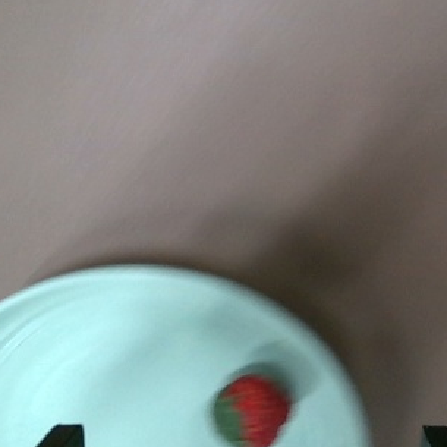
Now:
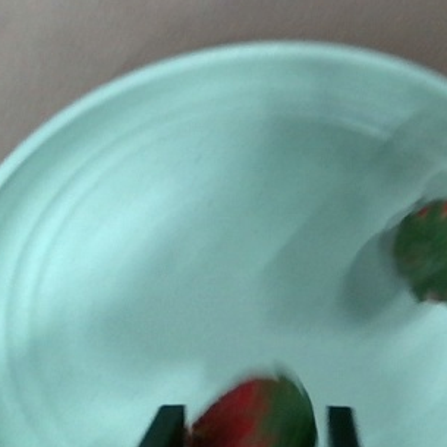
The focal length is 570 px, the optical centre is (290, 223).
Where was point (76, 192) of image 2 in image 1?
[5, 353]
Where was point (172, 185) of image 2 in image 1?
[70, 346]
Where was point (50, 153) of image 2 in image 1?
out of view
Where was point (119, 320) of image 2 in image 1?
[36, 435]
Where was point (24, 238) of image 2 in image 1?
out of view
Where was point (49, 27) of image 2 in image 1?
out of view
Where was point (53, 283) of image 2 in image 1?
out of view
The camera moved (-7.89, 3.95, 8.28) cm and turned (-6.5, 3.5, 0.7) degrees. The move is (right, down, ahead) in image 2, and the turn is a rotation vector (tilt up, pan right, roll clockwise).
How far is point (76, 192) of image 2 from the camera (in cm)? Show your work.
Same point in image 1: (5, 353)
Lens distortion: small
Corrected for the turn = (5, 353) rotated by (6.5, -3.5, -0.7) degrees = (-32, 293)
Disparity in x = -32 - 76 = -108 px
Pixels from centre = -32 - 290 = -322 px
Depth = (focal length * move right - pixels from centre * move ahead) / disparity = (570 * (-7.89) - (-322) * 8.28) / (-108) = (-4497.3 - (-2666.16)) / (-108) = -1831.14 / (-108) = 17.0 cm
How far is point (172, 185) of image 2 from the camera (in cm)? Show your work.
Same point in image 1: (70, 346)
Lens distortion: small
Corrected for the turn = (70, 346) rotated by (6.5, -3.5, -0.7) degrees = (35, 285)
Disparity in x = 35 - 172 = -137 px
Pixels from centre = 35 - 290 = -255 px
Depth = (focal length * move right - pixels from centre * move ahead) / disparity = (570 * (-7.89) - (-255) * 8.28) / (-137) = (-4497.3 - (-2111.4)) / (-137) = -2385.9 / (-137) = 17.4 cm
